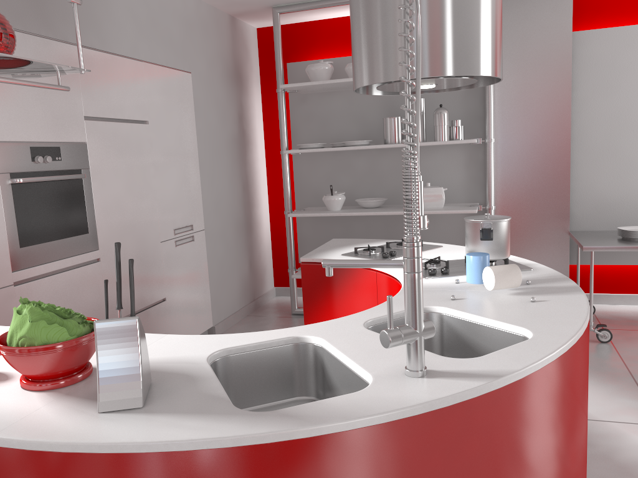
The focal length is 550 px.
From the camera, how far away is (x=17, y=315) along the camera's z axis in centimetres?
125

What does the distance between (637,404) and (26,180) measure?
10.7 feet

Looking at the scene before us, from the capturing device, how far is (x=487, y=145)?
4.17 metres

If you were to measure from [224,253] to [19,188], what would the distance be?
210cm

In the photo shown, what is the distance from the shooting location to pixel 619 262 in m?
4.34

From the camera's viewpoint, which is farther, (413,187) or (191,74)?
(191,74)

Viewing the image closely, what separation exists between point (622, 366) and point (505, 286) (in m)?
2.10

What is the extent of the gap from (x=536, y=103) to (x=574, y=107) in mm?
288

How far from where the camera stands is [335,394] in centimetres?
144

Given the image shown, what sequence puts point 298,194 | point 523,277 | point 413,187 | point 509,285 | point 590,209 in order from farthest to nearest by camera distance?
point 298,194, point 590,209, point 523,277, point 509,285, point 413,187

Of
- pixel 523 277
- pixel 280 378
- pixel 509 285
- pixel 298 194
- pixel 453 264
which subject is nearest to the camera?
pixel 280 378

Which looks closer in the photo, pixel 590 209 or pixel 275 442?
pixel 275 442

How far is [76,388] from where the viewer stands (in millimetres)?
1257

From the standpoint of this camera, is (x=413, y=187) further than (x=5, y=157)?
No

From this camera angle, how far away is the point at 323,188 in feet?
16.3

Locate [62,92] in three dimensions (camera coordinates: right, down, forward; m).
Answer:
(-1.32, -0.76, 2.85)

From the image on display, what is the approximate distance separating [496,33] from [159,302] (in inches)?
103

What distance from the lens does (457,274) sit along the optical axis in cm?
217

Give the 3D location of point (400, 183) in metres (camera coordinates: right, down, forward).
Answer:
(0.70, -0.47, 4.75)

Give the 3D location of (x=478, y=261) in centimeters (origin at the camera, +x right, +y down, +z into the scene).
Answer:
(55, 8, 192)

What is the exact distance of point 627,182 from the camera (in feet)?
13.9

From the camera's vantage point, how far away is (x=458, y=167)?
4584 mm

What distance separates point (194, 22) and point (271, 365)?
132 inches
